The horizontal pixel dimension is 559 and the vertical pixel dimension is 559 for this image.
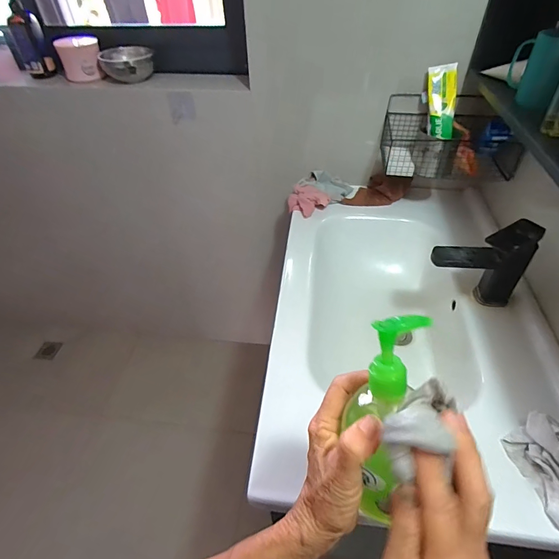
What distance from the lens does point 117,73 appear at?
0.906m

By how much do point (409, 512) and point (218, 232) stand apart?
1339 millimetres

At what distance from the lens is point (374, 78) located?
3.322 ft

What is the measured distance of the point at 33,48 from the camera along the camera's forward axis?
0.961 m

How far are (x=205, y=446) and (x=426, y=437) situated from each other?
1.497 metres

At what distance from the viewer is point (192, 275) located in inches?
63.55

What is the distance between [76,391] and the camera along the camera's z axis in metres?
1.589

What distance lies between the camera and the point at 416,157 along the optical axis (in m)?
0.803

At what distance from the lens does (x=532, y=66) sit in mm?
582

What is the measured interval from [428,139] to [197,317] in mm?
1235

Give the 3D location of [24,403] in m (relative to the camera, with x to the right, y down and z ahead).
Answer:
(-1.078, 0.522, 1.522)

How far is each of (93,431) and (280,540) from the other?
155.3 centimetres

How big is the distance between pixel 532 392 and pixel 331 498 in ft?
1.541

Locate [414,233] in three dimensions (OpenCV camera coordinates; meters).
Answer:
(0.318, -0.107, 0.846)

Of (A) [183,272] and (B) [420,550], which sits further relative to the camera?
(A) [183,272]

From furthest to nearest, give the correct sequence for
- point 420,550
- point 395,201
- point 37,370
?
point 37,370, point 395,201, point 420,550

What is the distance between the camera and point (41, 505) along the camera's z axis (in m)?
1.388

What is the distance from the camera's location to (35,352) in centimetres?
161.7

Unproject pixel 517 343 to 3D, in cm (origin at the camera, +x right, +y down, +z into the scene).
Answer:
(42.0, 11.2, 63.7)

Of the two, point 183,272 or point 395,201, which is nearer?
point 395,201

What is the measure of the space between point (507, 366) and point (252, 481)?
453 mm

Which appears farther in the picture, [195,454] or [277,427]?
[195,454]

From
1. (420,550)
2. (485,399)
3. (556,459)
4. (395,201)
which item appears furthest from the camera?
(395,201)
